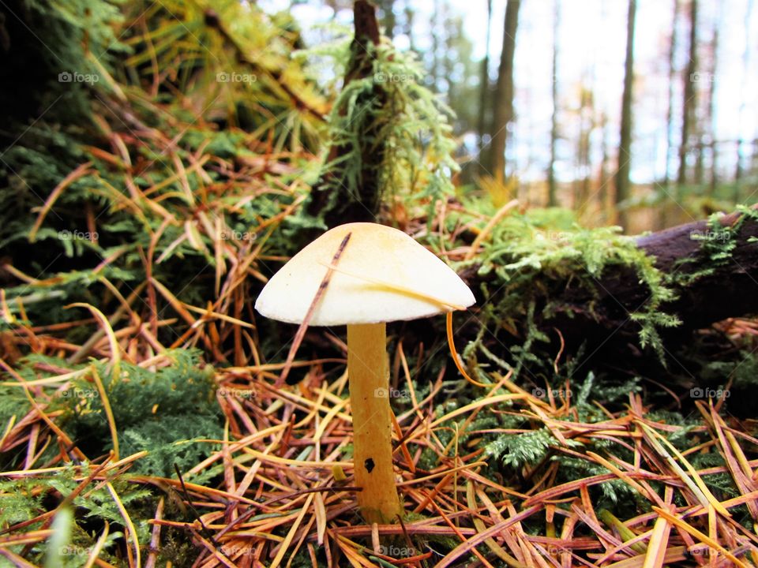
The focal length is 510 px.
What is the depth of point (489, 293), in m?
0.131
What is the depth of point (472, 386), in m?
0.125
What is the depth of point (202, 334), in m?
0.138
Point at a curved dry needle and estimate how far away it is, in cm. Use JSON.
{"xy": [422, 297], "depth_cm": 7.9}
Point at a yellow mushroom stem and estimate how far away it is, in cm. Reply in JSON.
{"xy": [371, 422], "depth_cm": 9.5}
